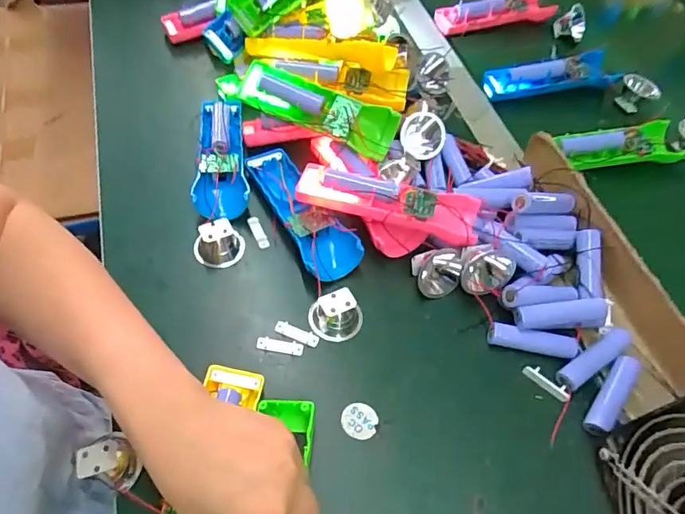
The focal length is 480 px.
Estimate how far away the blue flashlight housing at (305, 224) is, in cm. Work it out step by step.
Opposite edges: (268, 150), (345, 277)
True span: about 13.8 cm
Span in pixels = sqrt((345 - 268)^2 + (277 - 150)^2) = 149 px
Distance = focal length * true span / span in pixels = 480 * 13.8 / 149 = 44.5 cm
